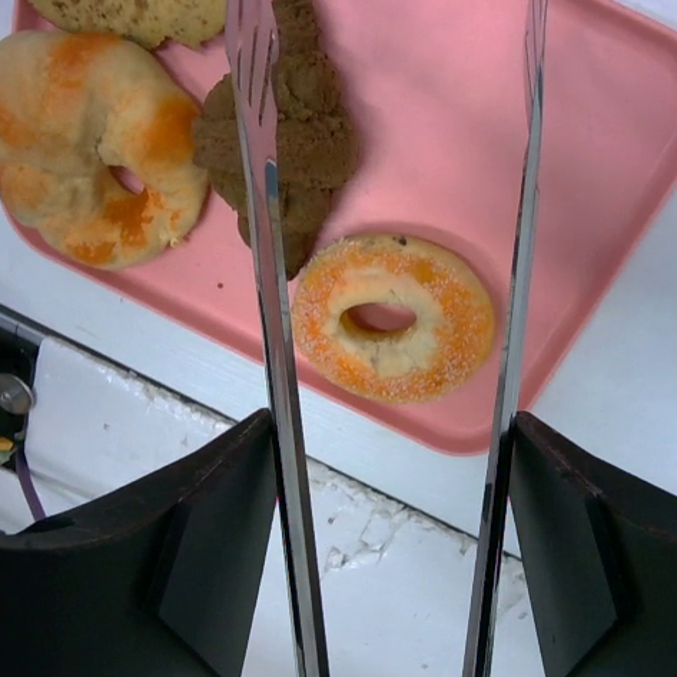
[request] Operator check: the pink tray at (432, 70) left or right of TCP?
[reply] right
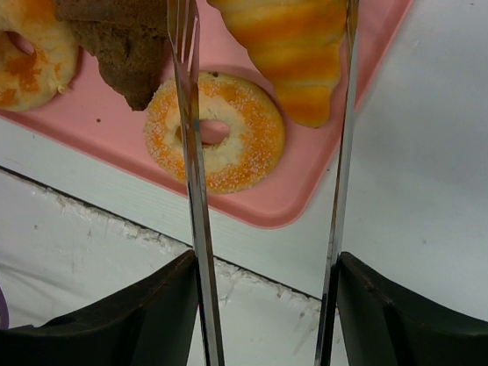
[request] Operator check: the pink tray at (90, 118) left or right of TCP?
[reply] left
